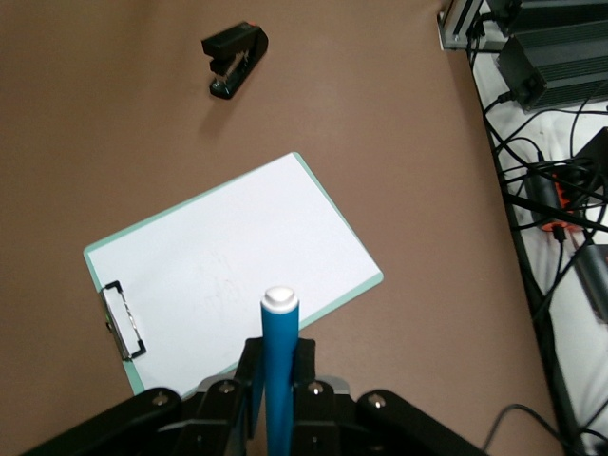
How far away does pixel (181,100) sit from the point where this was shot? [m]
0.570
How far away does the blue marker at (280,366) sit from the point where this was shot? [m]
0.162
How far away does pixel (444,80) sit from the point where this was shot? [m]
0.606
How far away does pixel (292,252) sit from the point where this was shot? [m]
0.464
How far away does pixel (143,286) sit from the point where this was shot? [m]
0.438
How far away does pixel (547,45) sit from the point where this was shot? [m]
0.571
